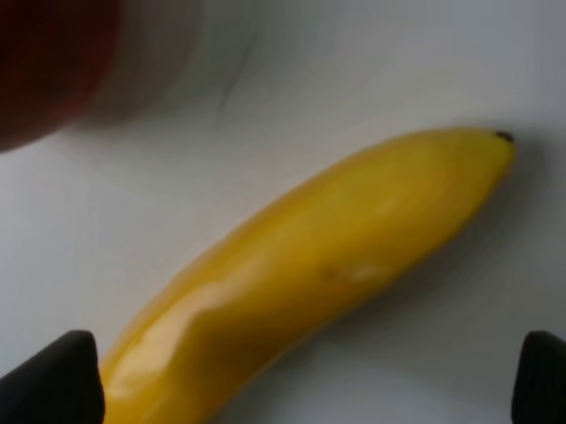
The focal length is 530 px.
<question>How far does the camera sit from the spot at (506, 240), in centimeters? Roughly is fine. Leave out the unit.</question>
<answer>16</answer>
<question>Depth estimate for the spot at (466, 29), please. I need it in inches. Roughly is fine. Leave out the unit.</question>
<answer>6</answer>
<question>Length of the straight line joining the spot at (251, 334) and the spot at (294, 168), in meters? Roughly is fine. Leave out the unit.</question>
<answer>0.05</answer>
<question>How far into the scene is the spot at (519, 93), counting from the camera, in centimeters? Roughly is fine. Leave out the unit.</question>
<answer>15</answer>
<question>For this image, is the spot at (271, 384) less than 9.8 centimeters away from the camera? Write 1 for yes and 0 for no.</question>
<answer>0</answer>
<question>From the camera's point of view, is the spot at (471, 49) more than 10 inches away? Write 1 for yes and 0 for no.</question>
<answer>0</answer>
